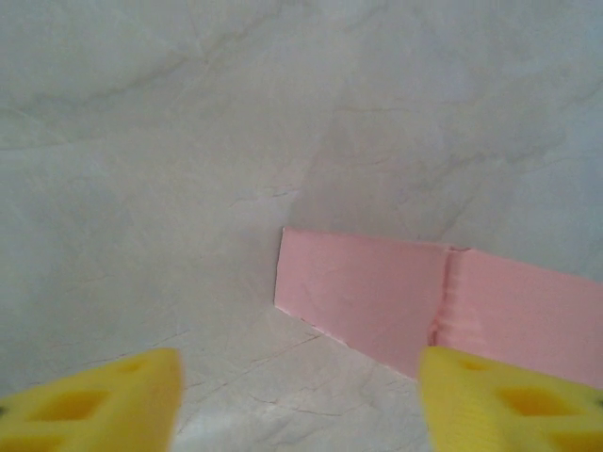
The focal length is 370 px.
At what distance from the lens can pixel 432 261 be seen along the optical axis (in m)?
0.106

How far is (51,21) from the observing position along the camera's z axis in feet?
0.468

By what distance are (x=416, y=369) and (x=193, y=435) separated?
0.397 feet

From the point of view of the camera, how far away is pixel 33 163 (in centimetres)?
14.1

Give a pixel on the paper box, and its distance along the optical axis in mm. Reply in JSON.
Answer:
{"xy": [376, 302], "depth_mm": 123}

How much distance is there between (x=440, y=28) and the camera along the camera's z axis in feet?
0.810

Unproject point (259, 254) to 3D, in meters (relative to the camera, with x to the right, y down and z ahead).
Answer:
(-0.018, 0.014, 0.187)

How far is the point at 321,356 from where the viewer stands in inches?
8.10

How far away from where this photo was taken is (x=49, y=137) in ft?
0.469

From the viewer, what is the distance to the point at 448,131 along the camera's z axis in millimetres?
252

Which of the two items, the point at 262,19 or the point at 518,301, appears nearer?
the point at 518,301

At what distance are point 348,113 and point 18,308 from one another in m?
0.181

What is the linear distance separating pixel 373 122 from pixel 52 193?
169 millimetres

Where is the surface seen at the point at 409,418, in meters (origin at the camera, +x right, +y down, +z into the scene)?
(0.074, 0.125, 0.239)

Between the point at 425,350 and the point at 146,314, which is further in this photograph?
the point at 146,314

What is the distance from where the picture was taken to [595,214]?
355mm

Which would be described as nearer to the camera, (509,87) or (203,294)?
(203,294)

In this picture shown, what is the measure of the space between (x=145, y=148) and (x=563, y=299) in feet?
0.565
